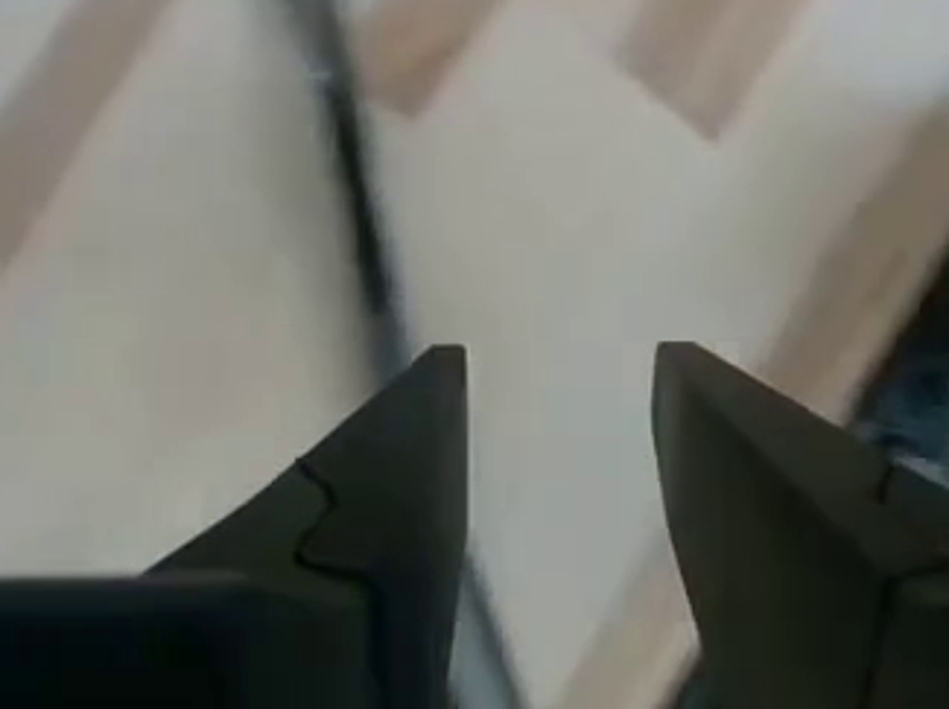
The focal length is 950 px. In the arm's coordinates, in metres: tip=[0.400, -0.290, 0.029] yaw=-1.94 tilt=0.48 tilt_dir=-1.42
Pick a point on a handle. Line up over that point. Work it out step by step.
Handle: at (366, 243)
Spot straight below the gripper: (467, 329)
Gap right in the picture ≈ -0.015 m
Gap up in the picture ≈ 0.014 m
Picture right, in the arm's axes = (cos(yaw), sin(yaw)) = (cos(-1.94), sin(-1.94)) = (-0.361, -0.933)
Picture up, in the arm's axes = (-sin(yaw), cos(yaw)) = (0.933, -0.361)
Move = gap right × picture right + gap up × picture up = -0.015 × (-0.361, -0.933) + 0.014 × (0.933, -0.361) = (0.018, 0.009) m
Goal = tip + move = (0.400, -0.290) + (0.018, 0.009) = (0.418, -0.281) m
Distance to move = √(0.018² + 0.009²) = 0.02012 m
Already lined up (within 0.02 m)? 0.02012 ≥ 0.02, so no
